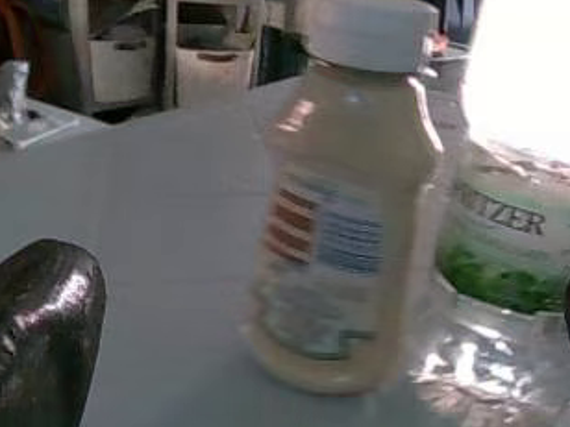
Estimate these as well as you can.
Estimate the camera's range to pixel 341,302. Use cm. Use a full sentence.
The photo places pixel 341,302 at a depth of 23.2cm.

Is the cream bottle at 335,222 at less than 10cm from the camera? (yes/no)
No.

Please report the distance between the lens and pixel 36,326. Use cm. Use a full sentence.
The z-distance from the camera to pixel 36,326 is 7.8cm.

depth of pixel 546,178
Use cm. Use a full sentence.
In this image, the depth of pixel 546,178 is roughly 21.8cm.

Distance of pixel 106,189 from the lens in cm? Use a full sentence.
Along the camera's viewing axis, pixel 106,189 is 43.4cm out.

